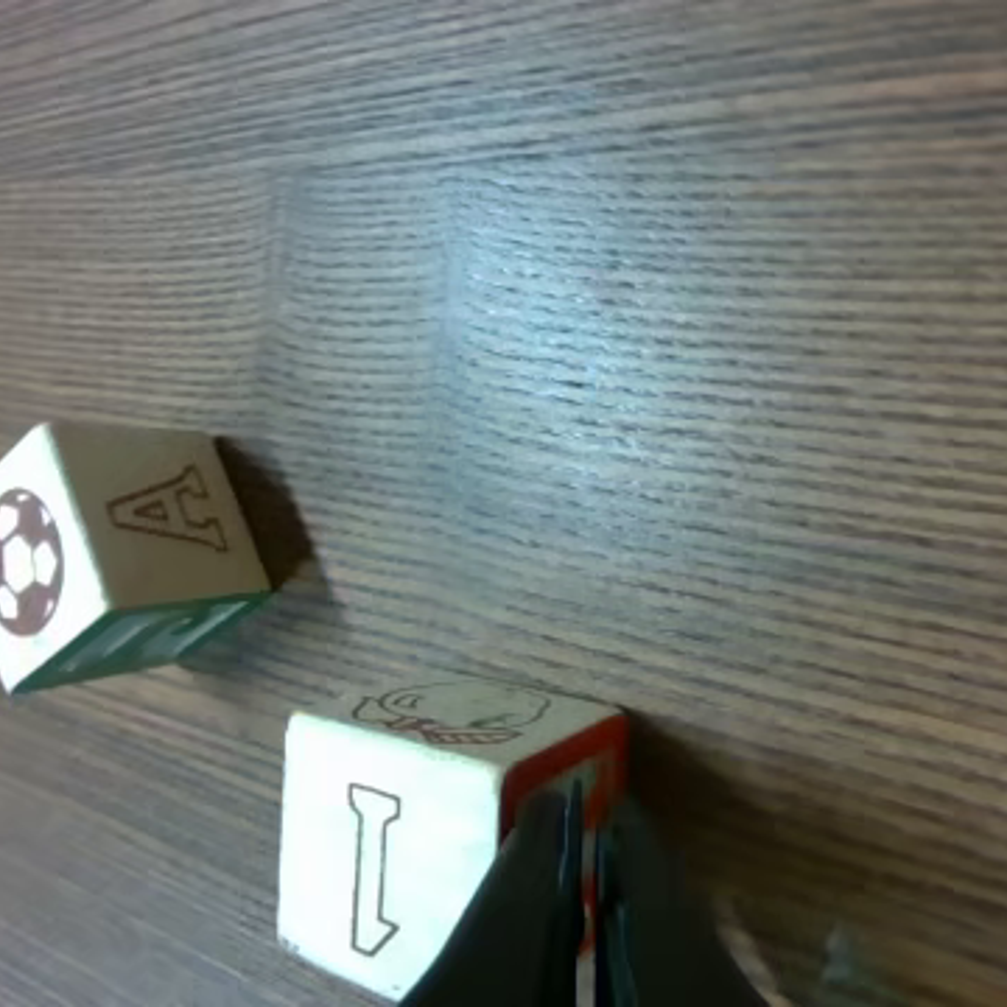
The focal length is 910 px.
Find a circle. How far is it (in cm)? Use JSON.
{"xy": [20, 535], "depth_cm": 13.0}
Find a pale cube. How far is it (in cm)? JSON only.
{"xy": [113, 569], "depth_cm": 12.5}
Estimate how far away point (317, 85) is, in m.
0.14
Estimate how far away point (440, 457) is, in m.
0.13
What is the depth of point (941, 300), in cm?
10.0
